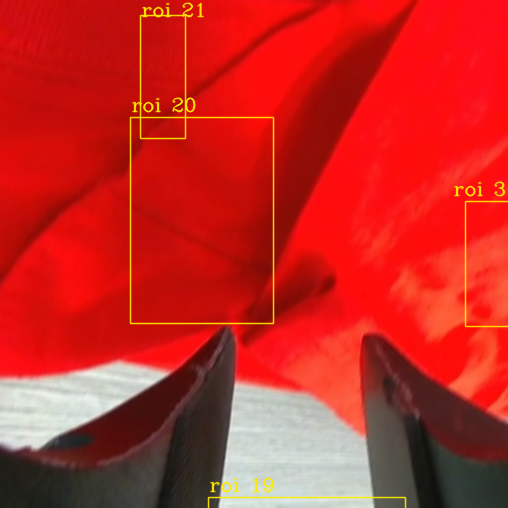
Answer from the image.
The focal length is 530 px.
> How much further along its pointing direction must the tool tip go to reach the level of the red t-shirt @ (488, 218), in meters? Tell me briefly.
Around 0.038 meters forward.
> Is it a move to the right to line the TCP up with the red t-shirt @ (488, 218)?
Yes.
